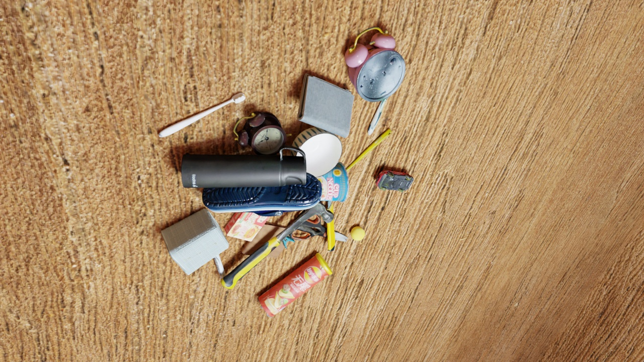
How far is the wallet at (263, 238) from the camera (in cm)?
118.1
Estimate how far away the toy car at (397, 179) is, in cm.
122.9
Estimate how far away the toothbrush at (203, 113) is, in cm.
88.6
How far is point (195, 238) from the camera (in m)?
0.980
